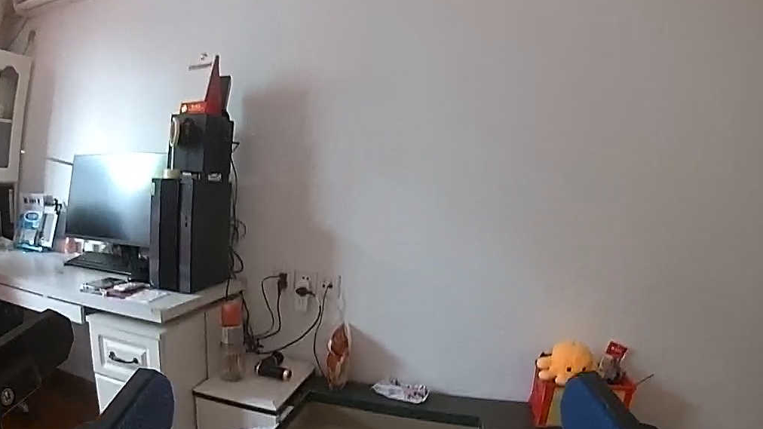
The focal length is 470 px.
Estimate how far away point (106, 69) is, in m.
1.817
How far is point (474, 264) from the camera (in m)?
1.547
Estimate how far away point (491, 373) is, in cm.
155.7
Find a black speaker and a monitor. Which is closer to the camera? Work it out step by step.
Black speaker: at (190, 211), depth ≈ 137.3 cm
Monitor: at (110, 187), depth ≈ 165.2 cm
Compare the depths: 137.3 < 165.2
Closer to the camera: black speaker
